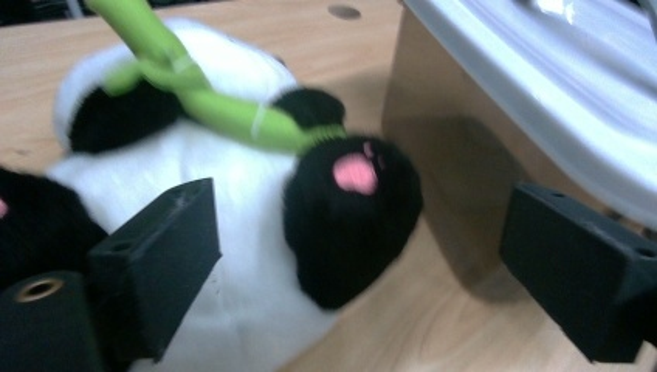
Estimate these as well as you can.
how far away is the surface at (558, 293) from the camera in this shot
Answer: 7.6 cm or so.
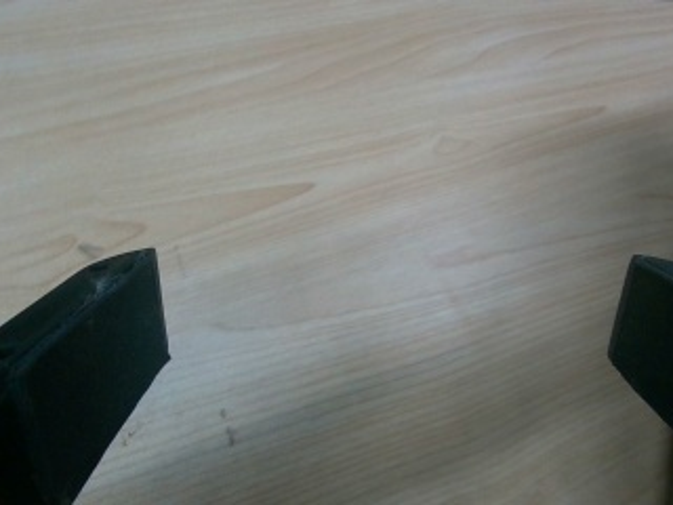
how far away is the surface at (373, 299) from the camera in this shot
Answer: 17.7 cm or so.
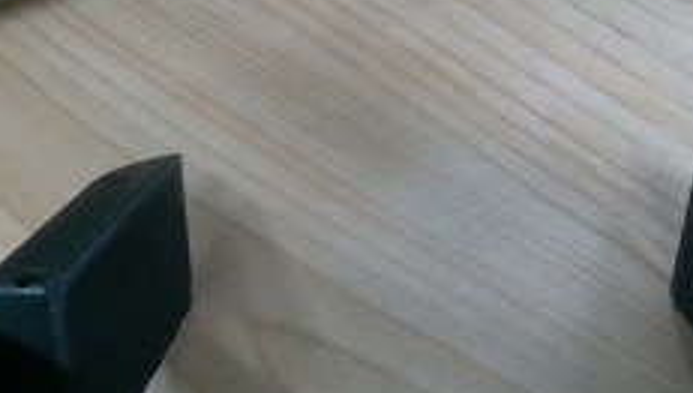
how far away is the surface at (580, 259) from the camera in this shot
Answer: 10.4 cm or so.
